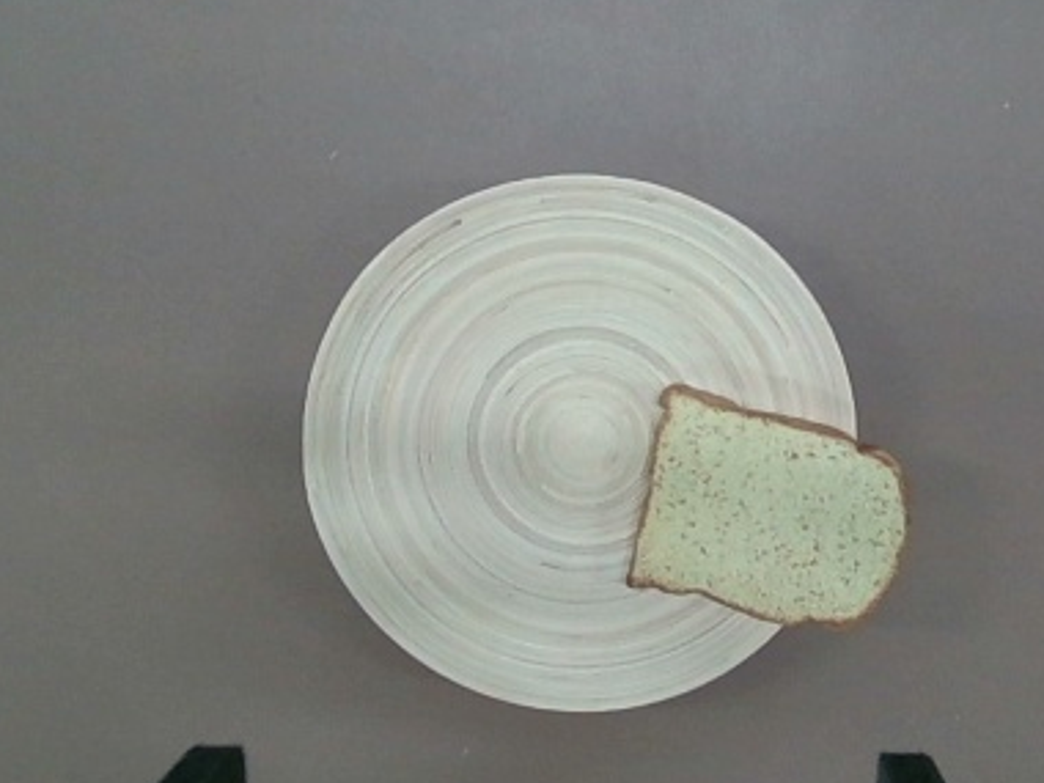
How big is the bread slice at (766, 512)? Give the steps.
Actual size ≈ 13.7 cm
Edges: (652, 484), (902, 547)
Size in the image = √((902 - 652)² + (547 - 484)²) = 258 px
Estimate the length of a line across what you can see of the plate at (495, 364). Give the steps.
Actual size ≈ 29.6 cm
Edges: (469, 688), (664, 192)
Size in the image = √((664 - 469)² + (688 - 192)²) = 533 px
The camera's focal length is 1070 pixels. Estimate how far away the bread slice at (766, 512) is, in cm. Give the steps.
Distance from the camera = focal length × actual size / size in the image = 1070 × 13.7 / 258 = 56.8 cm
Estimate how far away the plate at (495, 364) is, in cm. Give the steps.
Distance from the camera = focal length × actual size / size in the image = 1070 × 29.6 / 533 = 59.4 cm
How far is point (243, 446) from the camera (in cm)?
61.3
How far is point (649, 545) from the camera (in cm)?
59.1
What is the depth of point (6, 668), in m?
0.630
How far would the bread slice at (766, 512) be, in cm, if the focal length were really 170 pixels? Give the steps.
Distance from the camera = focal length × actual size / size in the image = 170 × 13.7 / 258 = 9.0 cm
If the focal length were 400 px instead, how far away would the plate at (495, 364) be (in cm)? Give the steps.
Distance from the camera = focal length × actual size / size in the image = 400 × 29.6 / 533 = 22.2 cm
